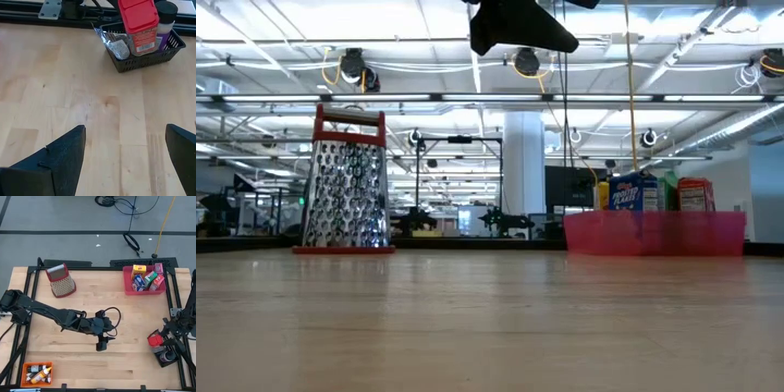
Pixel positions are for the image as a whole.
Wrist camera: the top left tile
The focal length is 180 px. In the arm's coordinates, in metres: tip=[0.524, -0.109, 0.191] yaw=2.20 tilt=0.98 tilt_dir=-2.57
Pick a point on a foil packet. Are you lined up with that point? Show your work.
Foil packet: at (117, 48)
Spot straight below the gripper: (105, 186)
Offset right in the picture ≈ 0.019 m
Offset up in the picture ≈ 0.236 m
Picture right, in the arm's axes = (cos(yaw), sin(yaw)) = (cos(2.20), sin(2.20)) = (-0.589, 0.808)
Picture up, in the arm's axes = (-sin(yaw), cos(yaw)) = (-0.808, -0.589)
Move = offset right × picture right + offset up × picture up = 0.019 × (-0.589, 0.808) + 0.236 × (-0.808, -0.589) = (-0.202, -0.124) m
New position = tip + move = (0.524, -0.109) + (-0.202, -0.124) = (0.322, -0.233) m
Distance to move = √((-0.202)² + (-0.124)²) = 0.237 m
Lined up (within 0.02 m)? 0.237 ≥ 0.02, so no
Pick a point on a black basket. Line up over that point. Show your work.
Black basket: at (150, 54)
Spot straight below the gripper: (105, 186)
Offset right in the picture ≈ 0.086 m
Offset up in the picture ≈ 0.233 m
Picture right, in the arm's axes = (cos(yaw), sin(yaw)) = (cos(2.20), sin(2.20)) = (-0.589, 0.808)
Picture up, in the arm's axes = (-sin(yaw), cos(yaw)) = (-0.808, -0.589)
Move = offset right × picture right + offset up × picture up = 0.086 × (-0.589, 0.808) + 0.233 × (-0.808, -0.589) = (-0.239, -0.068) m
New position = tip + move = (0.524, -0.109) + (-0.239, -0.068) = (0.285, -0.177) m
Distance to move = √((-0.239)² + (-0.068)²) = 0.248 m
Already lined up (within 0.02 m)? 0.248 ≥ 0.02, so no
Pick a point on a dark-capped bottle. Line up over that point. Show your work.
Dark-capped bottle: at (166, 17)
Spot straight below the gripper: (105, 186)
Offset right in the picture ≈ 0.100 m
Offset up in the picture ≈ 0.253 m
Picture right, in the arm's axes = (cos(yaw), sin(yaw)) = (cos(2.20), sin(2.20)) = (-0.589, 0.808)
Picture up, in the arm's axes = (-sin(yaw), cos(yaw)) = (-0.808, -0.589)
Move = offset right × picture right + offset up × picture up = 0.100 × (-0.589, 0.808) + 0.253 × (-0.808, -0.589) = (-0.263, -0.068) m
New position = tip + move = (0.524, -0.109) + (-0.263, -0.068) = (0.261, -0.177) m
Distance to move = √((-0.263)² + (-0.068)²) = 0.272 m
Already lined up (within 0.02 m)? 0.272 ≥ 0.02, so no
